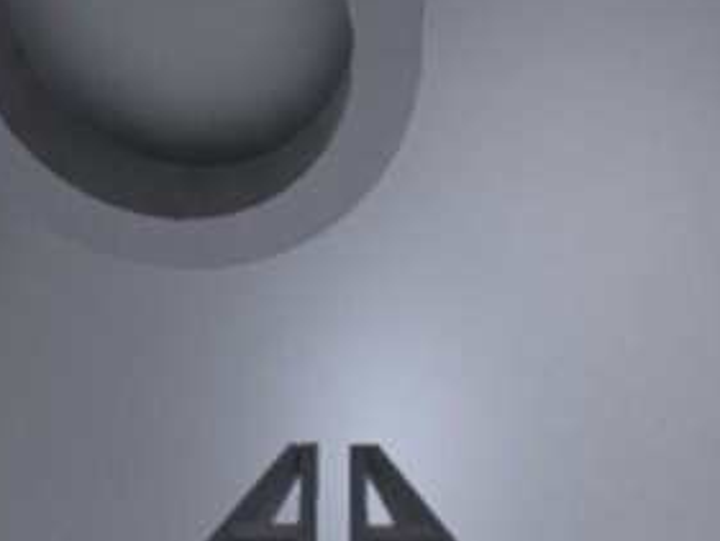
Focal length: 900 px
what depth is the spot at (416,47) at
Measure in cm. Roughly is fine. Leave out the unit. 18
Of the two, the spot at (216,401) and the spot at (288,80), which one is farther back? spot at (216,401)
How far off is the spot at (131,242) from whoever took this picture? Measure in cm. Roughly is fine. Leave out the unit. 21
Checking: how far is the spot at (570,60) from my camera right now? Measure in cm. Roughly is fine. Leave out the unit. 20
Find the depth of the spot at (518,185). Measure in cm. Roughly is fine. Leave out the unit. 22
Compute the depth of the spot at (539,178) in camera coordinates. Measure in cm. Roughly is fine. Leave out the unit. 22
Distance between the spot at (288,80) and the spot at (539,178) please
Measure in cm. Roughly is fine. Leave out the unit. 6
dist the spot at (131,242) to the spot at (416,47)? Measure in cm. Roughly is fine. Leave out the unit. 8
